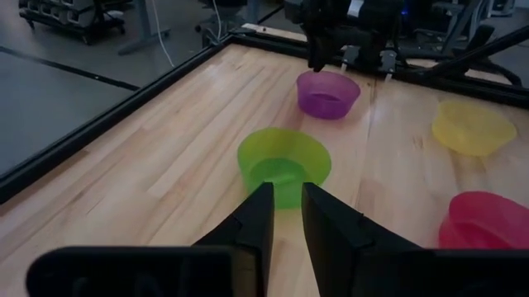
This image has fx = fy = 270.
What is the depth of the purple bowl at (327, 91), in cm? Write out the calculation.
True size ≈ 11.5 cm
Edges: (297, 95), (359, 95)
Apparent size = 359 - 297 = 62 px
Depth = focal length · true size / apparent size = 270 · 11.5 / 62 = 50.1 cm
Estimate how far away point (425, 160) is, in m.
0.43
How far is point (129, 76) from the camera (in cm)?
261.1
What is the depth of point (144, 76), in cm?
262.0
